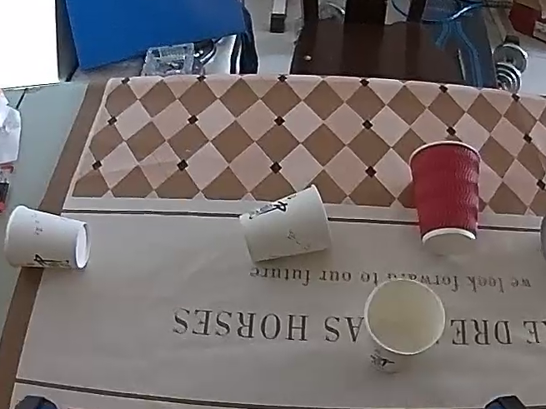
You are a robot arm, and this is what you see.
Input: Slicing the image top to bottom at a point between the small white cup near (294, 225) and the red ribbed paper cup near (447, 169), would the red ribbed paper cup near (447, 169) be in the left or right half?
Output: right
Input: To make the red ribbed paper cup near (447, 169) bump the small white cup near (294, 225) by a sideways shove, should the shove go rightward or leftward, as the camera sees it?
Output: leftward
